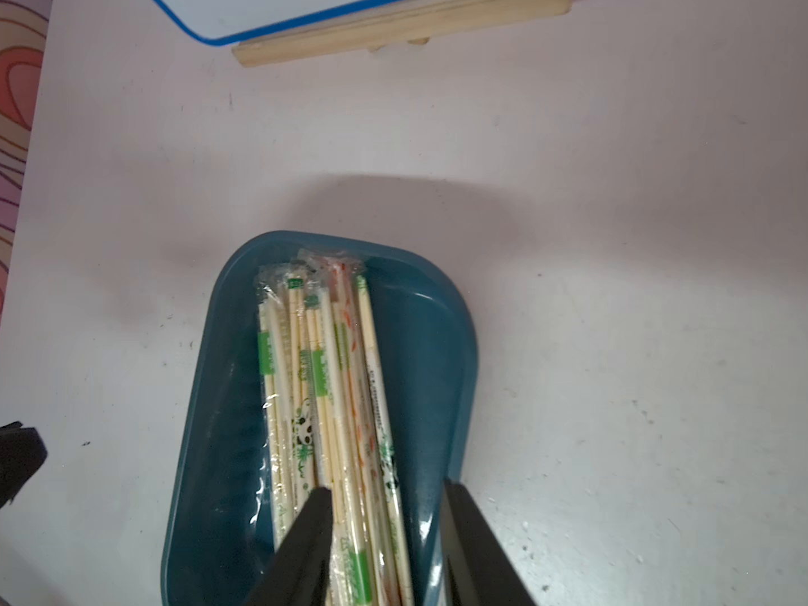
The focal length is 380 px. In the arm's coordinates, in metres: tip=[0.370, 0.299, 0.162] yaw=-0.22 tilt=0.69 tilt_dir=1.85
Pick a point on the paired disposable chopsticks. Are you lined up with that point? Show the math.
Paired disposable chopsticks: pixel (331, 385)
Going straight down, the gripper lands at: (482, 412)
Gap right in the image ≈ -0.091 m
Gap up in the image ≈ 0.012 m
Image right, in the arm's axes = (cos(yaw), sin(yaw)) = (cos(-0.22), sin(-0.22)) = (0.976, -0.218)
Image up, in the arm's axes = (-sin(yaw), cos(yaw)) = (0.218, 0.976)
Move = gap right · image right + gap up · image up = -0.091 · (0.976, -0.218) + 0.012 · (0.218, 0.976) = (-0.086, 0.032) m
Goal = tip + move = (0.370, 0.299) + (-0.086, 0.032) = (0.284, 0.331) m
Length of the move = √((-0.086)² + 0.032²) = 0.092 m
Lined up (within 0.02 m)? 0.092 ≥ 0.02, so no
